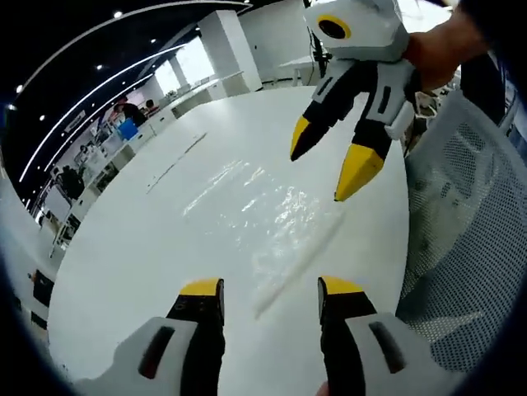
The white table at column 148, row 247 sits 27.4 cm from the camera.
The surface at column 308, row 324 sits 14.1 cm from the camera.
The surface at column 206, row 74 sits 394.7 cm from the camera.
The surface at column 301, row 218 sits 23.4 cm from the camera.
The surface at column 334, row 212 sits 22.4 cm from the camera.
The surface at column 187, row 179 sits 38.9 cm from the camera.
